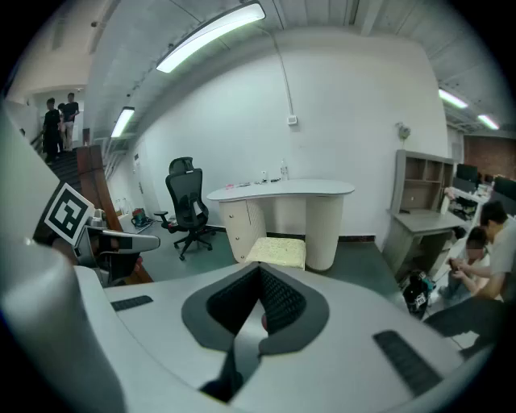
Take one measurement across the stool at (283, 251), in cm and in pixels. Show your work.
Actual size ~ 33.7 cm
Edge pixels: (251, 248), (305, 254)
Size in the image = sqrt((305 - 251)**2 + (254 - 248)**2) = 54 px
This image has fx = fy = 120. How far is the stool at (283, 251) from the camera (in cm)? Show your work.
Depth = focal length * actual size / size in the image = 120 * 33.7 / 54 = 74.9 cm
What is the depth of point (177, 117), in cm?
141.1
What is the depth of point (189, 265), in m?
1.19
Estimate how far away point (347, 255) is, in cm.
103.1
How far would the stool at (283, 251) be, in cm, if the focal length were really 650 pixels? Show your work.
Depth = focal length * actual size / size in the image = 650 * 33.7 / 54 = 405.6 cm
